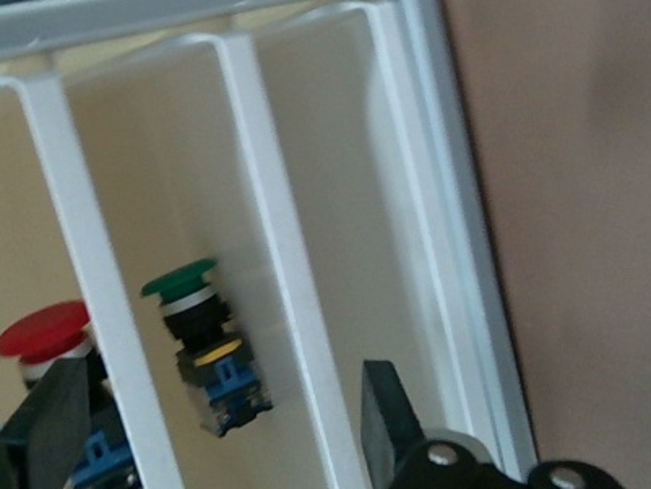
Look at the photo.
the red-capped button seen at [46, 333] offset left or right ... 7.4 cm to the left
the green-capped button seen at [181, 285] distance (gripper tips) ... 14.1 cm
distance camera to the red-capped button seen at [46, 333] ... 24.4 cm
